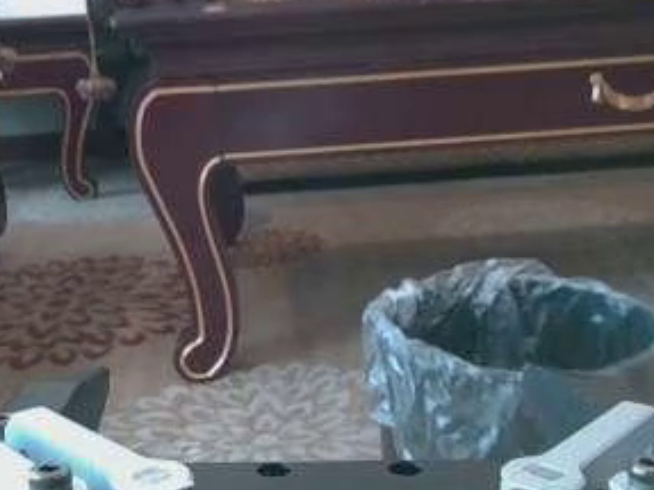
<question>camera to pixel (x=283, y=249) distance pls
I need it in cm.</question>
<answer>187.1 cm</answer>
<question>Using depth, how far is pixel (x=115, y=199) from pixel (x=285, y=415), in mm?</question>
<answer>1416 mm</answer>
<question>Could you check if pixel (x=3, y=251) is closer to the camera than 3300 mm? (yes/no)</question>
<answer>Yes</answer>
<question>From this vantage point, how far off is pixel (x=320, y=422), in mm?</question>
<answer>1122 mm</answer>
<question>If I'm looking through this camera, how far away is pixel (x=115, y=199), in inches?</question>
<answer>95.2 in</answer>
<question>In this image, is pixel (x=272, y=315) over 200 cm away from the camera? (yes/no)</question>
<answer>No</answer>
